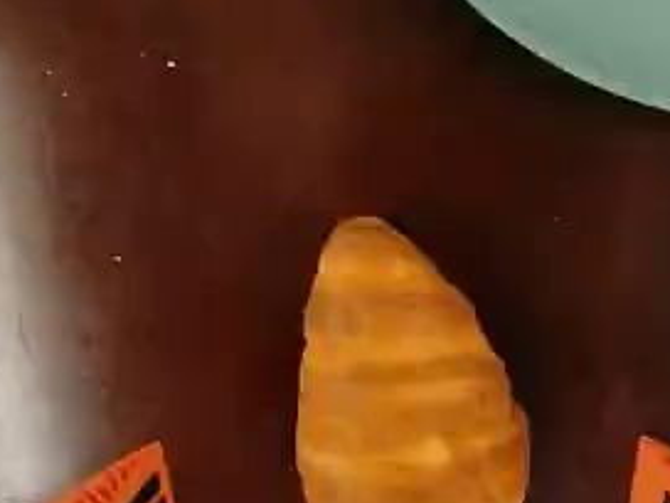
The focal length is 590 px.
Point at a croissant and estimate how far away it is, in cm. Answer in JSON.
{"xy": [412, 442], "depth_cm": 15.0}
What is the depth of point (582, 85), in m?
0.162
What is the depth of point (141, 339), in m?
0.192
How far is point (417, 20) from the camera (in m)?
0.160
